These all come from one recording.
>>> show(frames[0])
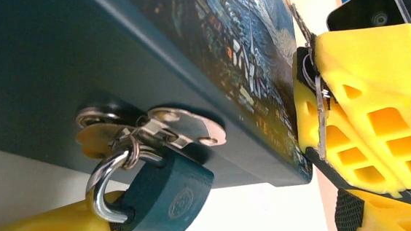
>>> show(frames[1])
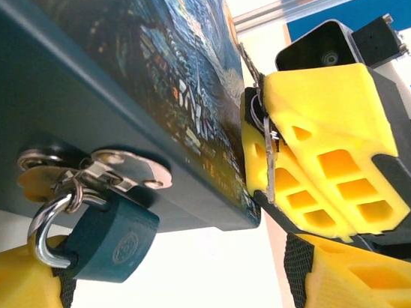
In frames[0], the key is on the right.
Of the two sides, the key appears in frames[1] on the right.
